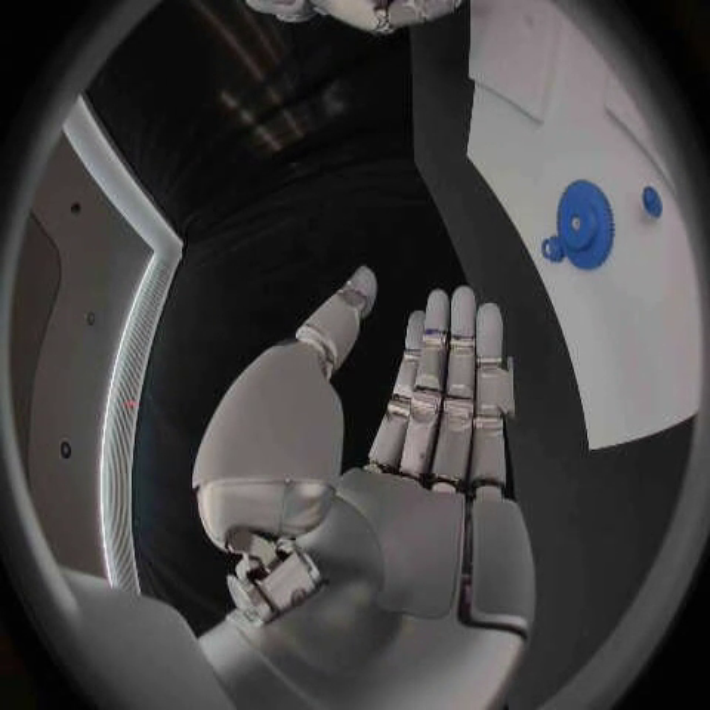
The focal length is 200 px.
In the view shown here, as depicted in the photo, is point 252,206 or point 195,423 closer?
point 195,423

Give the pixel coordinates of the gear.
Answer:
[585, 224]

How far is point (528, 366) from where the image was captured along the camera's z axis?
22.8 cm

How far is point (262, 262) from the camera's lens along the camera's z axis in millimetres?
867

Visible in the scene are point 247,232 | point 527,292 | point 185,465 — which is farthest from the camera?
point 247,232

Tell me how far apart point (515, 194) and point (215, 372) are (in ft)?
3.367

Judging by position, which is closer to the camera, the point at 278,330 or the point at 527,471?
the point at 527,471

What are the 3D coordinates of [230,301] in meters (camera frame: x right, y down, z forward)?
(-0.612, -0.210, 0.844)

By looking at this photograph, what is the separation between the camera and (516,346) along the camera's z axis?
0.254m

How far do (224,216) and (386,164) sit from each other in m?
1.080

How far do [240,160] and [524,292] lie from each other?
4.450ft

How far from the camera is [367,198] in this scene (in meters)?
0.861

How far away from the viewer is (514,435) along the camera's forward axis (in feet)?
0.920

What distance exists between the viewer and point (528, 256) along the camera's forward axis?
18.8 cm

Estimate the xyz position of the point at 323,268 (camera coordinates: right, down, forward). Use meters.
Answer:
(-0.140, -0.283, 0.785)

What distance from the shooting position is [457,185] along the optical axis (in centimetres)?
34.1

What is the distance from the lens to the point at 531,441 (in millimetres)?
227

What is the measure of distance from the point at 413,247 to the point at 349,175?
1.828 ft
